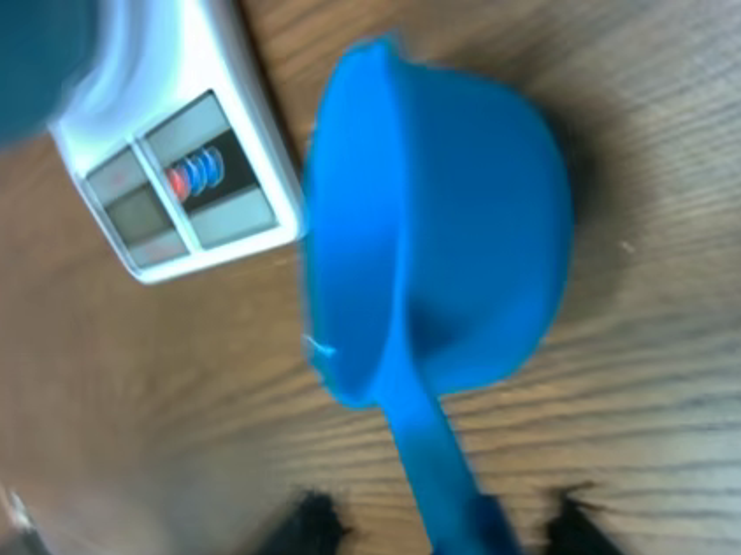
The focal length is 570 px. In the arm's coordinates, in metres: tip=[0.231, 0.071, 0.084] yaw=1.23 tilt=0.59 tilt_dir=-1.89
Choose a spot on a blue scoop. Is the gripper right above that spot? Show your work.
Blue scoop: pixel (460, 243)
Where the gripper would land: (635, 314)
Error right in the picture ~ -0.019 m
Error up in the picture ~ 0.036 m
Picture right, in the arm's axes = (cos(yaw), sin(yaw)) = (cos(1.23), sin(1.23)) = (0.334, 0.942)
Picture up, in the arm's axes = (-sin(yaw), cos(yaw)) = (-0.942, 0.334)
Move = error right * picture right + error up * picture up = -0.019 * (0.334, 0.942) + 0.036 * (-0.942, 0.334) = (-0.040, -0.006) m
Goal = tip + move = (0.231, 0.071) + (-0.040, -0.006) = (0.191, 0.065) m
Distance to move = sqrt((-0.040)**2 + (-0.006)**2) = 0.040 m
Lined up (within 0.02 m)? 0.040 >= 0.02, so no
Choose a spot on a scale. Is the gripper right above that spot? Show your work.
Scale: pixel (167, 137)
Where the gripper would land: (635, 314)
Error right in the picture ~ -0.194 m
Error up in the picture ~ 0.038 m
Picture right, in the arm's axes = (cos(yaw), sin(yaw)) = (cos(1.23), sin(1.23)) = (0.334, 0.942)
Picture up, in the arm's axes = (-sin(yaw), cos(yaw)) = (-0.942, 0.334)
Move = error right * picture right + error up * picture up = -0.194 * (0.334, 0.942) + 0.038 * (-0.942, 0.334) = (-0.101, -0.170) m
Goal = tip + move = (0.231, 0.071) + (-0.101, -0.170) = (0.130, -0.099) m
Distance to move = sqrt((-0.101)**2 + (-0.170)**2) = 0.198 m
Lined up (within 0.02 m)? 0.198 >= 0.02, so no
